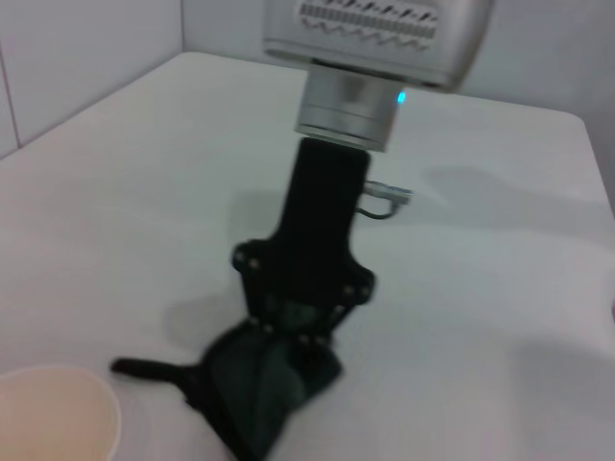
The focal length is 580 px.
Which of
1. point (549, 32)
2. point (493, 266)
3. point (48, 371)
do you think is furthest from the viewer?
point (549, 32)

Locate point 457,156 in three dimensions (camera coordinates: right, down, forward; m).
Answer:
(0.181, -0.089, 0.679)

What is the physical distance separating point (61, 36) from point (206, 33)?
295 millimetres

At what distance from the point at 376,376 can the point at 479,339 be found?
0.090 metres

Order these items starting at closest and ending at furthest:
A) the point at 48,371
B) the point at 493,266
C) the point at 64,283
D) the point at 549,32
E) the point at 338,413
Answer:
1. the point at 48,371
2. the point at 338,413
3. the point at 64,283
4. the point at 493,266
5. the point at 549,32

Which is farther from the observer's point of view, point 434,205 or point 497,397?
point 434,205

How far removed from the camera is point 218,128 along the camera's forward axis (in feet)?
2.247

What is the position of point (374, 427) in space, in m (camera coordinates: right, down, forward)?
(0.044, 0.117, 0.353)

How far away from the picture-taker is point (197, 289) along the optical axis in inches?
17.47

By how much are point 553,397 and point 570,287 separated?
0.132 m

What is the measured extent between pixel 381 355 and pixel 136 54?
56.2 cm

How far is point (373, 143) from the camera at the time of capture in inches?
11.42

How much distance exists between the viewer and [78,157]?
1.965 feet

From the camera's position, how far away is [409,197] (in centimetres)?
55.1

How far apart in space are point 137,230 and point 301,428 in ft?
0.779

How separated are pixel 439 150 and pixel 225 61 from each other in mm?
372

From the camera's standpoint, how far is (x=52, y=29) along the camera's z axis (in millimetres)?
607

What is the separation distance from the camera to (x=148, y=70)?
816 millimetres

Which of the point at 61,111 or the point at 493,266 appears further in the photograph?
the point at 61,111

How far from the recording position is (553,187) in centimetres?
63.2

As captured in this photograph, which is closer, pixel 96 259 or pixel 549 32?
pixel 96 259

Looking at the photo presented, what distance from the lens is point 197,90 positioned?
2.544ft

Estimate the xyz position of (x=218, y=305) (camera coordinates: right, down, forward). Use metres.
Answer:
(-0.061, 0.054, 0.432)
